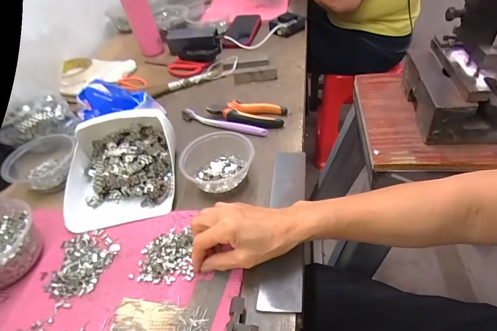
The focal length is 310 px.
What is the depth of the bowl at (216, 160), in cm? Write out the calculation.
Opposite edges: (178, 160), (252, 160)
Physical size across the view ≈ 11.3 cm
Size in pixels = 252 − 178 = 74 px
Distance = focal length × physical size ÷ size in pixels = 310 × 11.3 ÷ 74 = 47.3 cm
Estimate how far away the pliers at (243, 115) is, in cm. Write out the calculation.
Opposite edges: (206, 109), (286, 115)
Physical size across the view ≈ 15.2 cm
Size in pixels = √((286 − 206)² + (115 − 109)²) = 80 px
Distance = focal length × physical size ÷ size in pixels = 310 × 15.2 ÷ 80 = 58.9 cm
